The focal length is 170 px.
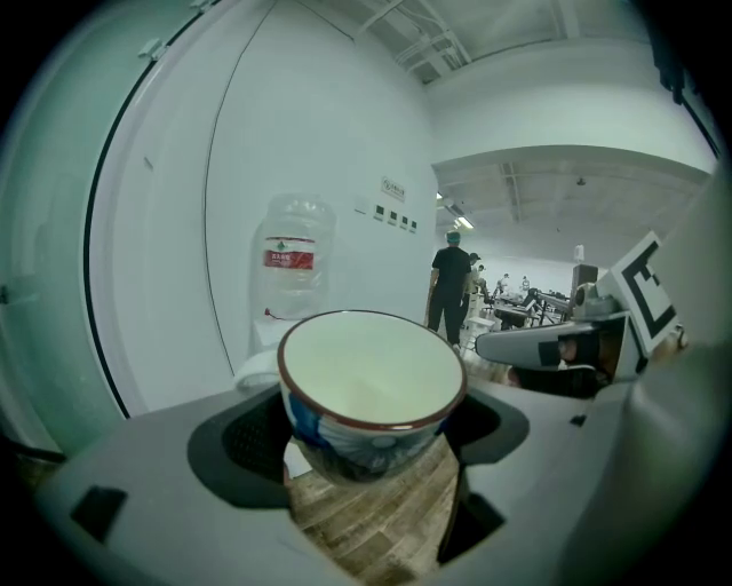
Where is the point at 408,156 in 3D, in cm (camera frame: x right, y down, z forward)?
(34.4, -108.9, 113.7)

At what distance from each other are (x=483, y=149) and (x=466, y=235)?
4940mm

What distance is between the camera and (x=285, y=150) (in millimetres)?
591

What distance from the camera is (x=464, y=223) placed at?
468.7cm

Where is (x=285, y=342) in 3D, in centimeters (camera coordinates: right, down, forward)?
(-4.0, 2.4, 7.9)

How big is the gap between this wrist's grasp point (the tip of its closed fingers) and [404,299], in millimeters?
1302

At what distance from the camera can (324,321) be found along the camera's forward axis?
3.96 inches

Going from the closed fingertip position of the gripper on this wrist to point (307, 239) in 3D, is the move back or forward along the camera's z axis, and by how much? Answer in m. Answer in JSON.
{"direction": "forward", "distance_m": 0.421}

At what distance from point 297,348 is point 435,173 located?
1944mm

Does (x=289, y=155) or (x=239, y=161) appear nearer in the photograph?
(x=239, y=161)

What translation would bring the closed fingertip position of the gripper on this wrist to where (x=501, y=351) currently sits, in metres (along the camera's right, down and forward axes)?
(0.102, -0.006, 0.004)

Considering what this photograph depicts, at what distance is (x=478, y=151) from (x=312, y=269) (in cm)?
164.7

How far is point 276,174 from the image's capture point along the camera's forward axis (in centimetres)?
59.8

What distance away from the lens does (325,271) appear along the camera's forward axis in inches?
24.12

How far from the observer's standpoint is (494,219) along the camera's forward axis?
15.096ft

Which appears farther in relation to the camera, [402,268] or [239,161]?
[402,268]

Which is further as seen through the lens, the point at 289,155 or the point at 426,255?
the point at 426,255

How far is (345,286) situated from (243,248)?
55.0 centimetres

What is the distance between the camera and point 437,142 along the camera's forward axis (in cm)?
130.4

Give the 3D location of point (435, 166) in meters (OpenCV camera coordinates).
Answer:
(0.678, -1.237, 1.392)

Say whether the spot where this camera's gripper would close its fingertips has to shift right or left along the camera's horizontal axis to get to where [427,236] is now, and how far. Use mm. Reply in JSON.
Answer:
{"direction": "right", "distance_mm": 549}

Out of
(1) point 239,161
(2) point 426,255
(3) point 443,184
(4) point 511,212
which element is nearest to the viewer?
(1) point 239,161

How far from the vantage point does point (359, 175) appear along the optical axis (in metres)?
0.88

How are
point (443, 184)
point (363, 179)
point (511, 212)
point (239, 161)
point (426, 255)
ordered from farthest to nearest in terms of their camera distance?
point (511, 212) → point (443, 184) → point (426, 255) → point (363, 179) → point (239, 161)

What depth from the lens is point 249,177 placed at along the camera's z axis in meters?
0.53

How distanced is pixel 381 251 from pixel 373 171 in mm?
515

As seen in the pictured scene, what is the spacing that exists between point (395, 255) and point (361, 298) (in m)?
0.41
